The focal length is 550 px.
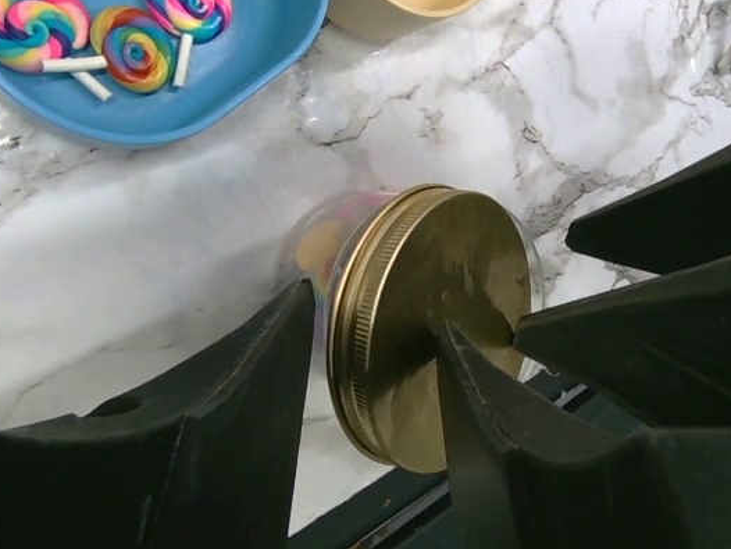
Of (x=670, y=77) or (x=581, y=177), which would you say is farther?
(x=670, y=77)

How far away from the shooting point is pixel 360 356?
13.1 cm

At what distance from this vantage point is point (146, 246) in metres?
0.190

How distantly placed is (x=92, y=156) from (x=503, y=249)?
0.134 metres

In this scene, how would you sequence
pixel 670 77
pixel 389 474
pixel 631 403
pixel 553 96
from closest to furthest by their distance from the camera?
pixel 631 403, pixel 389 474, pixel 553 96, pixel 670 77

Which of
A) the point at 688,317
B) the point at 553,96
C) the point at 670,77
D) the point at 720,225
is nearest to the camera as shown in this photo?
the point at 688,317

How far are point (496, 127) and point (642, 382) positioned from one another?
0.149 meters

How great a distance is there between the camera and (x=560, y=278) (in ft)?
0.960

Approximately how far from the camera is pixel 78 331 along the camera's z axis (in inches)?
7.20

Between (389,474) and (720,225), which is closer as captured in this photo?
(720,225)

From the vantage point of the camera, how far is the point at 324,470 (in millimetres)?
234

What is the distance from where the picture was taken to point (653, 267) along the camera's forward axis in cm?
20.7

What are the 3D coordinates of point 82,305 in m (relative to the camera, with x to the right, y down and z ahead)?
(-0.093, 0.010, 0.182)

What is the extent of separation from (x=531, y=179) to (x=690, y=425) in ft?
0.505

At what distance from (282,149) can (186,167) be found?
0.120 feet

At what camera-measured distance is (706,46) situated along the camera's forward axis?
33.9 cm

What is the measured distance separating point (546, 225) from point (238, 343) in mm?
214

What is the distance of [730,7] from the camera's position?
347mm

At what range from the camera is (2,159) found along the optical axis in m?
0.168

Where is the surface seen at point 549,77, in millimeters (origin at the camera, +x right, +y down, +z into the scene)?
(95, -102, 273)

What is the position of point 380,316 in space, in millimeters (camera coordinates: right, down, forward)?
(4, 10, 131)

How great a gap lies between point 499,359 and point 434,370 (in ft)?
0.107

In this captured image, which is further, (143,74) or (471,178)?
(471,178)
